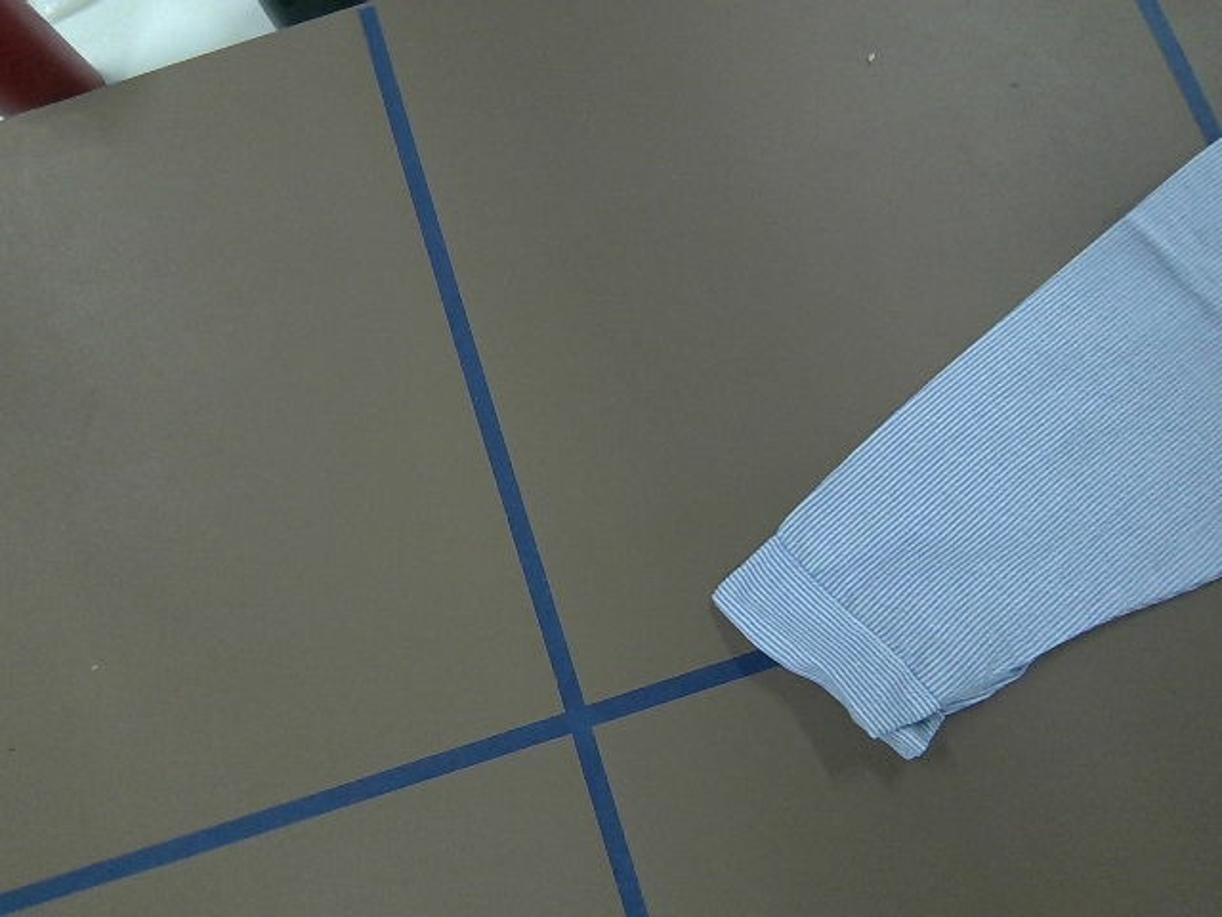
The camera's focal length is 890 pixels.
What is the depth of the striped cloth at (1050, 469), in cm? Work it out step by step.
True size: about 14.6 cm
Opposite edges: (957, 361), (1161, 599)
Size in the image = sqrt((1161 - 957)^2 + (599 - 361)^2) = 313 px
Distance from the camera = focal length * true size / size in the image = 890 * 14.6 / 313 = 41.5 cm
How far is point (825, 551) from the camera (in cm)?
42.7
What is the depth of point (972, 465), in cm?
43.2
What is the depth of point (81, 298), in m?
0.47
